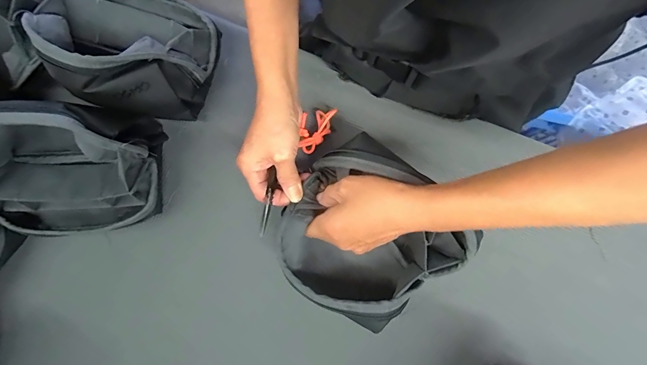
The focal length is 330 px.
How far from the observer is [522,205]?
0.769 ft

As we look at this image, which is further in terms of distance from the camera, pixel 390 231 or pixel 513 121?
pixel 513 121

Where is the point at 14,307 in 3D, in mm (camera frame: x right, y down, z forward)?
(-338, 136, 353)

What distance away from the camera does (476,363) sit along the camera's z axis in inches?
14.81

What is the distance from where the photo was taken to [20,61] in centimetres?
35.2

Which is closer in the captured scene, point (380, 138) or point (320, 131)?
point (320, 131)

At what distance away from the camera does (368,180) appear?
28.8cm

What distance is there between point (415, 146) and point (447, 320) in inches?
8.39

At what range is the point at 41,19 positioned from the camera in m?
0.290

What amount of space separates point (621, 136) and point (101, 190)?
42.9cm

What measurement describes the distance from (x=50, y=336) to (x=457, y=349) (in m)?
0.453

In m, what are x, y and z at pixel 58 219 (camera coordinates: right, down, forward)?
(-0.289, 0.040, 0.351)

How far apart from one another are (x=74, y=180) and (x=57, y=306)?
5.87 inches

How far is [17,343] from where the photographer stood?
0.350m

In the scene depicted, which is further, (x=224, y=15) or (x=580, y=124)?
(x=224, y=15)

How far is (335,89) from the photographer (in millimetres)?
429

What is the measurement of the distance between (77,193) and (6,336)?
187mm

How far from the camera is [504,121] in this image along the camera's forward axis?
0.397m

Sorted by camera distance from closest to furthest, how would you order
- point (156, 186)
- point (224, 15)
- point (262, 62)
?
point (262, 62), point (156, 186), point (224, 15)

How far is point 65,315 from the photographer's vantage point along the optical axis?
36.5 cm

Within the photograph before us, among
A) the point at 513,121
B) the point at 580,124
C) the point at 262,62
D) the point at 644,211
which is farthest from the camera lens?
the point at 580,124

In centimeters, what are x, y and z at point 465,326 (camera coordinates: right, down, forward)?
(16.4, 16.6, 40.4)

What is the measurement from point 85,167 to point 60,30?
13.3cm
